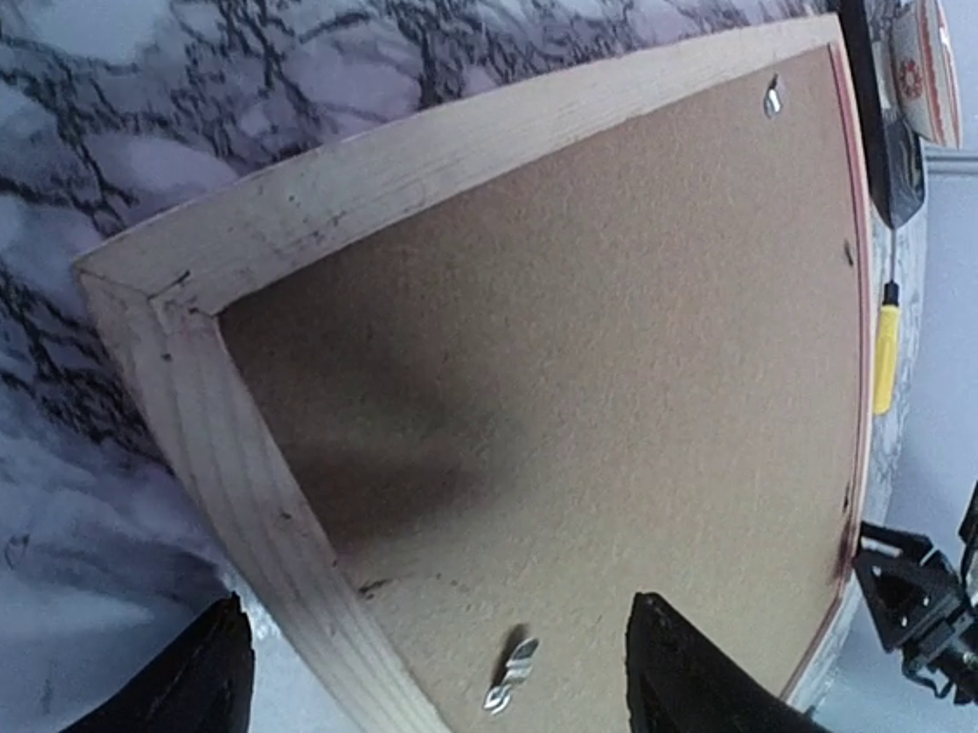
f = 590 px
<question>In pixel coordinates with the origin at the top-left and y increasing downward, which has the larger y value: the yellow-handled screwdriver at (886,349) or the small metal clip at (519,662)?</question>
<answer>the small metal clip</answer>
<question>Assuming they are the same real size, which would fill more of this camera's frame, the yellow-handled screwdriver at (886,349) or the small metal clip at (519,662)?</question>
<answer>the small metal clip</answer>
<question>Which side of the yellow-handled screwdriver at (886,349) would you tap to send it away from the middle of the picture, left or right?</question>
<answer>left</answer>
